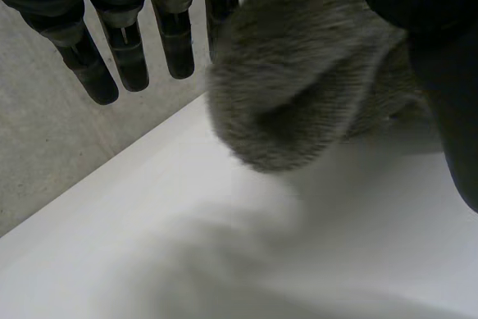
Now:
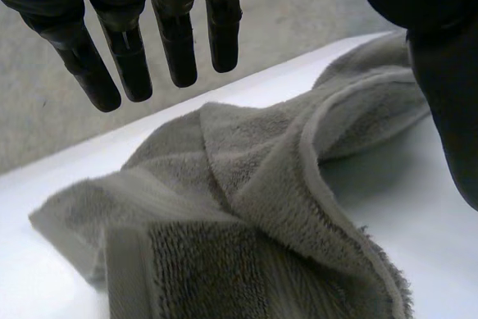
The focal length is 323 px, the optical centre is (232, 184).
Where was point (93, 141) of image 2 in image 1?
[46, 211]
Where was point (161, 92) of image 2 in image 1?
[115, 129]
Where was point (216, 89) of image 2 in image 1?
[177, 112]
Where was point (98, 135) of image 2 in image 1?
[50, 202]
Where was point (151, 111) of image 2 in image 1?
[109, 155]
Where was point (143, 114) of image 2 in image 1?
[101, 161]
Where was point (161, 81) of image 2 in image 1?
[113, 116]
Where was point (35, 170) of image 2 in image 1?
out of view
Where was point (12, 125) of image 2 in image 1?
out of view
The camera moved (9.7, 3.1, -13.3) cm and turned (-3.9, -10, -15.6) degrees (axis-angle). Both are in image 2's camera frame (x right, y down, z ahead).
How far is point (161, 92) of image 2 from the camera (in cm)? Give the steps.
Match in image 1: (115, 129)
Lens distortion: small
Corrected for the turn = (115, 129) rotated by (3.9, 10, 15.6) degrees = (195, 88)
Disparity in x = 195 - 161 = 34 px
Pixels from centre = 195 - 232 = -37 px
Depth = (focal length × move right - pixels from centre × move ahead) / disparity = (323 × 9.7 - (-37) × (-13.3)) / 34 = (3133.1 - 492.1) / 34 = 2641 / 34 = 77.7 cm
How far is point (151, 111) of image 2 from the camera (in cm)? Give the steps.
Match in image 1: (109, 155)
Lens distortion: small
Corrected for the turn = (109, 155) rotated by (3.9, 10, 15.6) degrees = (183, 111)
Disparity in x = 183 - 151 = 32 px
Pixels from centre = 183 - 232 = -49 px
Depth = (focal length × move right - pixels from centre × move ahead) / disparity = (323 × 9.7 - (-49) × (-13.3)) / 32 = (3133.1 - 651.7) / 32 = 2481.4 / 32 = 77.5 cm
